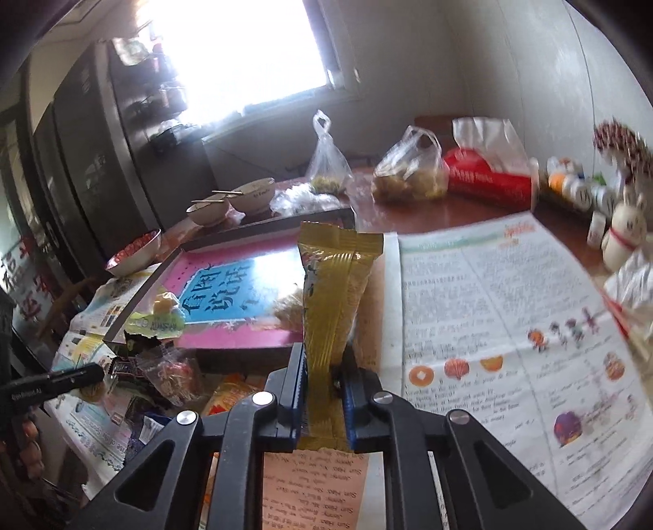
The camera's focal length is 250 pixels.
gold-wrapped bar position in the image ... x=333, y=301
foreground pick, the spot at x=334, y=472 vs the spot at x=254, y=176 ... spot at x=334, y=472
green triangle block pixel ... not in frame
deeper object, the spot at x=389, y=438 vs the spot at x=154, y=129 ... spot at x=154, y=129
